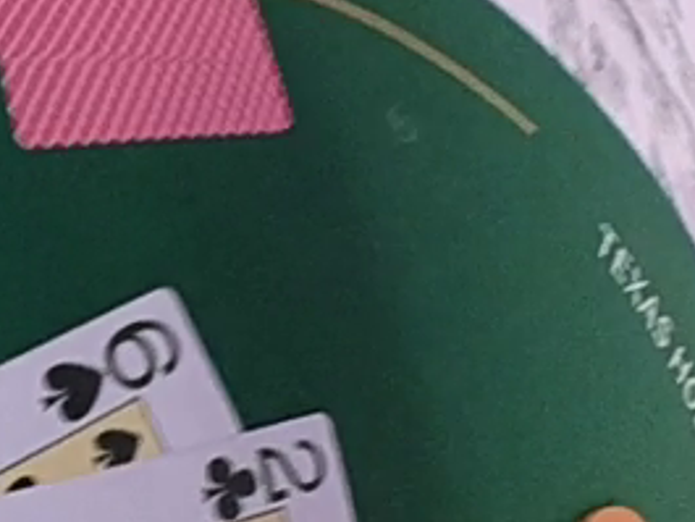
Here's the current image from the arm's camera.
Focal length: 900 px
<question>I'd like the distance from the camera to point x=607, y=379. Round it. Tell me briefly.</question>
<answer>Point x=607, y=379 appears at a camera distance of 10 inches.</answer>
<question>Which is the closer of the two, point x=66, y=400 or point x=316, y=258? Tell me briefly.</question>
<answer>Weighing point x=66, y=400 against point x=316, y=258 for camera distance, the nearer is point x=66, y=400.</answer>
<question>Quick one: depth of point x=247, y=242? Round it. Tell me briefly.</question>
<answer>In camera coordinates, point x=247, y=242 has a depth of 7 inches.</answer>
